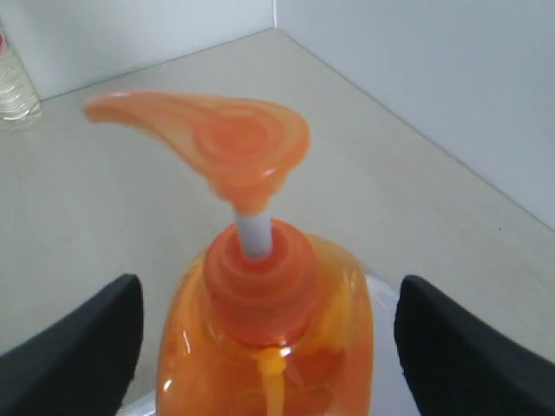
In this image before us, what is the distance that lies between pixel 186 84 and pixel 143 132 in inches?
4.91

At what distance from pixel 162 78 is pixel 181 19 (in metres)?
0.098

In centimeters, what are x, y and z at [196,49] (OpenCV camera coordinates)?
(-13.0, -22.5, 69.6)

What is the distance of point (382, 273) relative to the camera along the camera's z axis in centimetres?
38.8

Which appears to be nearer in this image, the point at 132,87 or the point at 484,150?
the point at 484,150

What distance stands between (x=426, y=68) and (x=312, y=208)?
200 millimetres

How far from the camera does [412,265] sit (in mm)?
394

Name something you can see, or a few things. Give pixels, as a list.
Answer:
- clear ribbed bottle [15,86]

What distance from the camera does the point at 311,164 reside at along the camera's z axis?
1.614 ft

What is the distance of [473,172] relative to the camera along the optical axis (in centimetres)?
47.2

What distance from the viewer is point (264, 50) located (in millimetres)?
682

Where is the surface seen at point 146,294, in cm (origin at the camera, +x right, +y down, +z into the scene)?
(-11.8, 9.5, 38.8)

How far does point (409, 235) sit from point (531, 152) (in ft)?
0.442

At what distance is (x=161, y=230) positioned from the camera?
0.438 m

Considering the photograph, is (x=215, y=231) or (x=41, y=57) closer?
(x=215, y=231)

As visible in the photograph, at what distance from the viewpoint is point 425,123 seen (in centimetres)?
51.3

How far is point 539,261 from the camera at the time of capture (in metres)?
0.389
